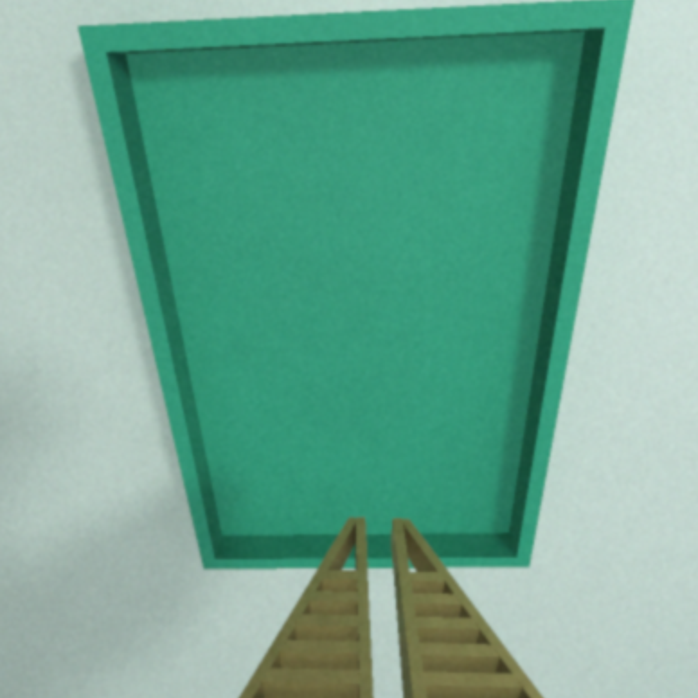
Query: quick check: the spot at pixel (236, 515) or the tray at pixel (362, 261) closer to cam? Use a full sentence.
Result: Between the spot at pixel (236, 515) and the tray at pixel (362, 261), the one more in the foreground is the tray at pixel (362, 261).
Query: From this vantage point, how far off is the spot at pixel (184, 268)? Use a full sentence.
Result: The distance between the lens and the spot at pixel (184, 268) is 22.0 cm.
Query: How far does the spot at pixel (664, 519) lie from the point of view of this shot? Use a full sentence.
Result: The distance between the lens and the spot at pixel (664, 519) is 28.1 cm.
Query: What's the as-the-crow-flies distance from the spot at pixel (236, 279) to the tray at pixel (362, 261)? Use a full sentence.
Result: The distance separating the spot at pixel (236, 279) and the tray at pixel (362, 261) is roughly 5.3 cm.
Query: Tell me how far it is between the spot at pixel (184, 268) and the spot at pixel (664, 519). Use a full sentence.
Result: Going straight from the spot at pixel (184, 268) to the spot at pixel (664, 519) covers 27.2 cm.
